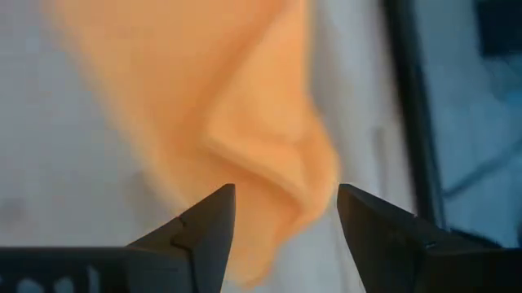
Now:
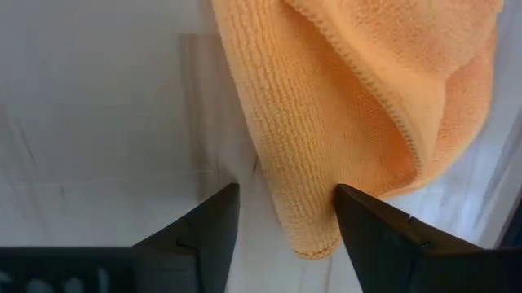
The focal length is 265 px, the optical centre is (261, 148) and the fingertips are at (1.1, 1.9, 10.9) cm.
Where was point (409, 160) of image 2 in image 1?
[295, 207]
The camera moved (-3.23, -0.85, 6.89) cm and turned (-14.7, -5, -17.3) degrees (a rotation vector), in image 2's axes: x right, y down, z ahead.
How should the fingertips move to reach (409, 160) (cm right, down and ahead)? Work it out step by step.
Same point in image 1: (295, 207)
Lens distortion: small
With the camera's turn undone = (295, 207) rotated by (14.7, 5, 17.3) degrees = (309, 150)
Parallax in x = 309 - 409 = -100 px
Pixels from centre = 309 - 261 = 48 px
Depth = (focal length * move right - pixels from centre * move ahead) / parallax = (265 * (-3.23) - 48 * 6.89) / (-100) = (-855.95 - 330.72) / (-100) = -1186.67 / (-100) = 11.9 cm
Right of the camera = (x - centre x) * depth / focal length = (409 - 261) * 11.9 / 265 = 6.6 cm
Down from the camera = (y - centre y) * depth / focal length = (160 - 148) * 11.9 / 265 = 0.5 cm
From the fingertips = (right, down, depth) - fingertips = (6.6, 0.5, 11.9) - (1.1, 1.9, 10.9) = (5.5, -1.4, 1.0) cm
Between the fingers? no
